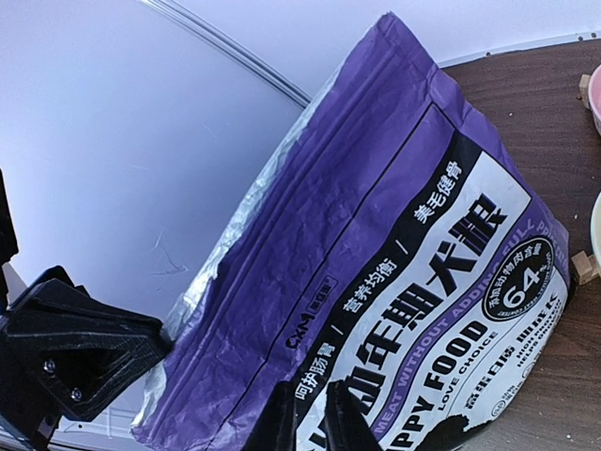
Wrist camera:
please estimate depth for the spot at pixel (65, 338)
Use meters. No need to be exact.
0.10 meters
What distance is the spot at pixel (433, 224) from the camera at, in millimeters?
138 millimeters
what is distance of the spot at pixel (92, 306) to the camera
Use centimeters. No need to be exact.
12 centimeters
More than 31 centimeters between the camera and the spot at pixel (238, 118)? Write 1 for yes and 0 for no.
1
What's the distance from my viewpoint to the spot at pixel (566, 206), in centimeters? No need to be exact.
27 centimeters
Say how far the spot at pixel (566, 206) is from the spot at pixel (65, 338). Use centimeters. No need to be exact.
44 centimeters
